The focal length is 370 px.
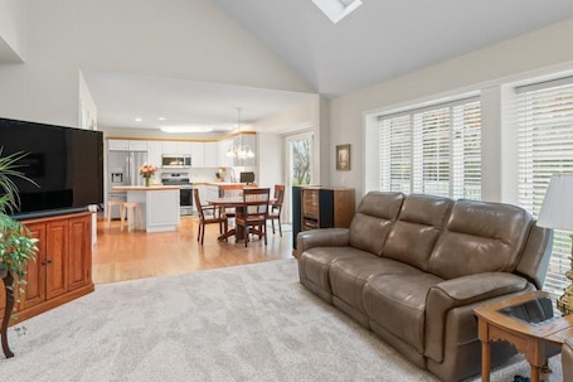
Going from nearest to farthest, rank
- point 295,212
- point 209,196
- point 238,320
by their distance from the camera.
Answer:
point 238,320 → point 295,212 → point 209,196

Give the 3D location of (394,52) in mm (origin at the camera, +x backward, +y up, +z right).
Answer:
(-3760, 1505, 1181)

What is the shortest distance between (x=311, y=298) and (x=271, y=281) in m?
0.71

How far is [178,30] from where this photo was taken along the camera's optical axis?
4.62 m

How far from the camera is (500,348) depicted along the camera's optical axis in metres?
2.17

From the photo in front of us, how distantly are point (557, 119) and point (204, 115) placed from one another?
6.51m

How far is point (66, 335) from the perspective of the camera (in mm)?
3089

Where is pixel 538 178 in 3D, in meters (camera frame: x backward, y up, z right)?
(-2.83, 0.10, 2.11)

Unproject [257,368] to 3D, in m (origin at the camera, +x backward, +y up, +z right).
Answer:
(-2.42, -1.11, -0.17)

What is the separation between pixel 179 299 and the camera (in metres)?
3.75

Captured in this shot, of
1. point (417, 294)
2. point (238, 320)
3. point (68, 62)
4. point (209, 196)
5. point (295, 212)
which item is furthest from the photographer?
point (209, 196)

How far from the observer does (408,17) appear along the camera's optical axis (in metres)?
3.20

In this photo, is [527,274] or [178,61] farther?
[178,61]

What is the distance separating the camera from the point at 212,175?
36.9ft

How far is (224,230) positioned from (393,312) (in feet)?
16.6

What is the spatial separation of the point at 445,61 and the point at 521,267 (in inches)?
85.8

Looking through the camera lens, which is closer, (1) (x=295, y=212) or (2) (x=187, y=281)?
(2) (x=187, y=281)

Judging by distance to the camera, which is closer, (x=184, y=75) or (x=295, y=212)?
(x=184, y=75)

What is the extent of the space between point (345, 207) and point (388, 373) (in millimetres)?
2828

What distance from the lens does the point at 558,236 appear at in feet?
8.90

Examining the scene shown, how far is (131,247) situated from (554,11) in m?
6.29

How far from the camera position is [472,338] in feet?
6.64

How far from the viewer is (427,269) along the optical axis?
9.63 ft
